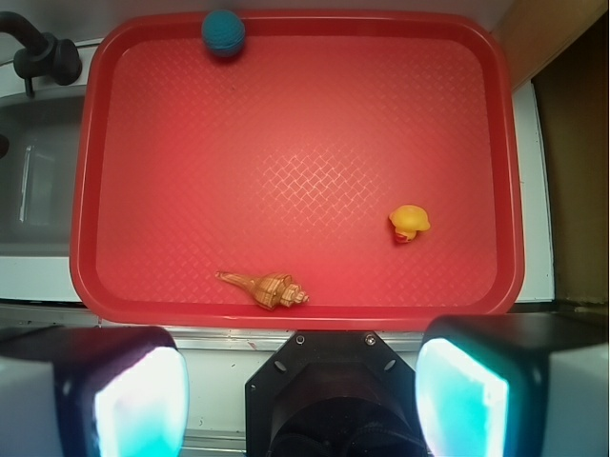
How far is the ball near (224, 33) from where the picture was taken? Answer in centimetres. It's roughly 28.2 centimetres from the lens.
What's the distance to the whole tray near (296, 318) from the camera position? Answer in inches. Roughly 10.5 inches.
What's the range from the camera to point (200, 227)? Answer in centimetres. Approximately 28.9 centimetres.
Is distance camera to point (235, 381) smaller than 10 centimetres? no
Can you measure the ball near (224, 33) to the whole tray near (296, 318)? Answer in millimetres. I get 266 millimetres.
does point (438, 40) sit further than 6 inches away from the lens yes
